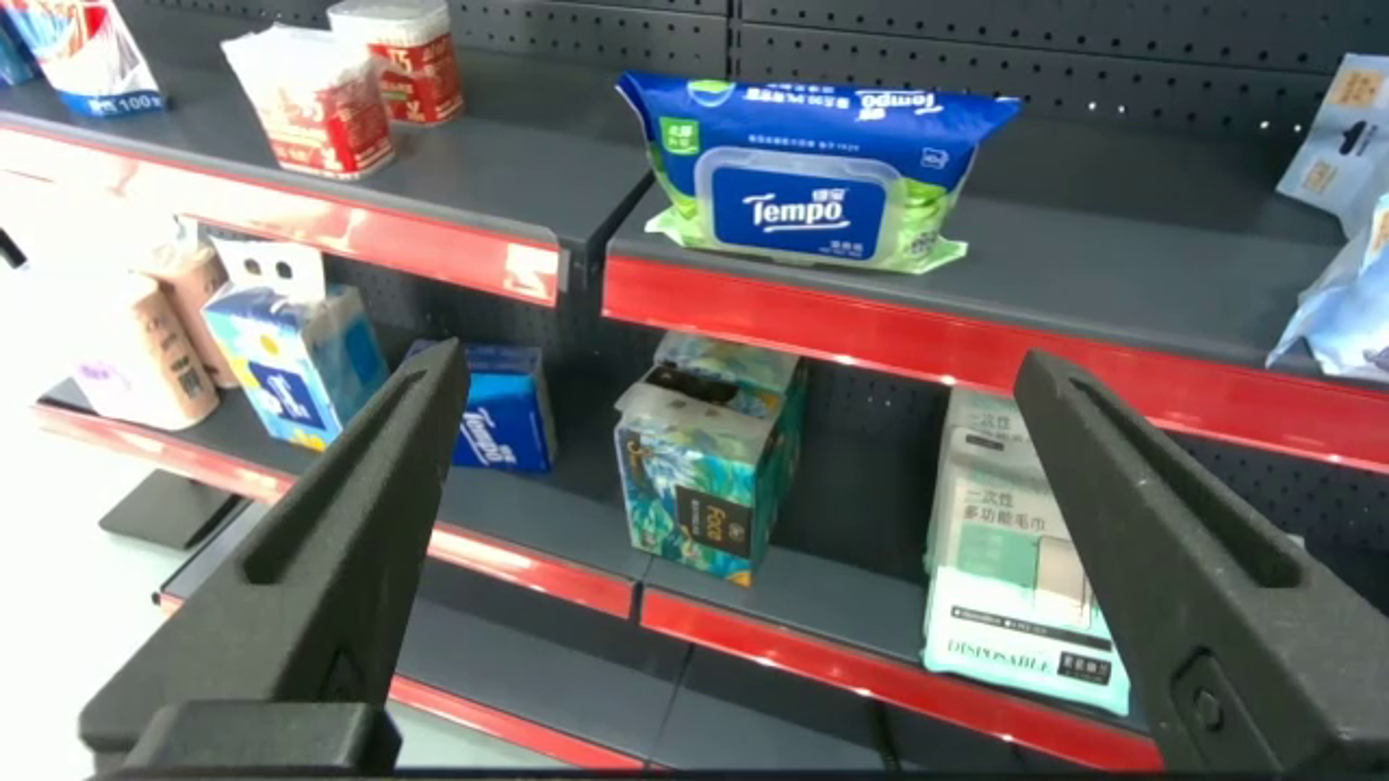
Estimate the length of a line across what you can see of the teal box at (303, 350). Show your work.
True size ≈ 15.0 cm
Edge pixels: (243, 385), (364, 316)
Apparent size = sqrt((364 - 243)^2 + (385 - 316)^2) = 139 px
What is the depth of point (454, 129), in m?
0.542
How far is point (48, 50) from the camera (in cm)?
53.6
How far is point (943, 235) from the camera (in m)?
0.444
